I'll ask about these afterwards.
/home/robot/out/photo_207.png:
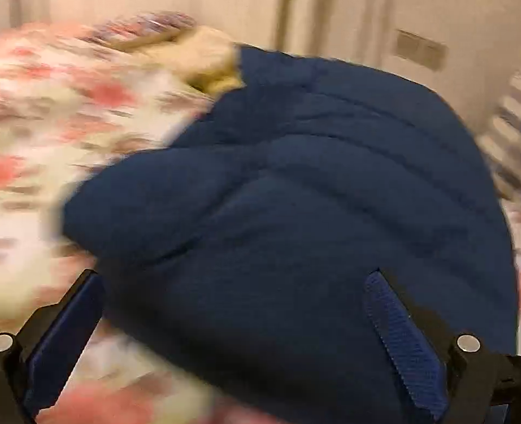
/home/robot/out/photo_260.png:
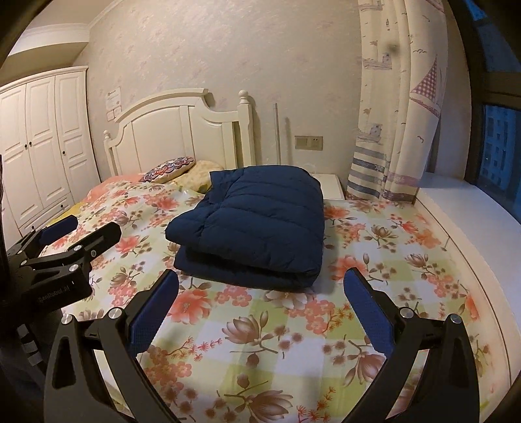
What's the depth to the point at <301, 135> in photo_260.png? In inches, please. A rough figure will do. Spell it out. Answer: forty-six inches
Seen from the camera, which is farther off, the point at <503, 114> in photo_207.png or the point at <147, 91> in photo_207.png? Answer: the point at <503, 114> in photo_207.png
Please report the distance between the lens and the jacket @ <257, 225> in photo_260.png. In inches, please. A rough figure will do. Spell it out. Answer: twelve inches
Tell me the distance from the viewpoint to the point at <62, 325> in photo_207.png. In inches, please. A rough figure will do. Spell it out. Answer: three inches
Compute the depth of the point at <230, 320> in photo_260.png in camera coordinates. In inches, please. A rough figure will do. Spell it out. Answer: ten inches
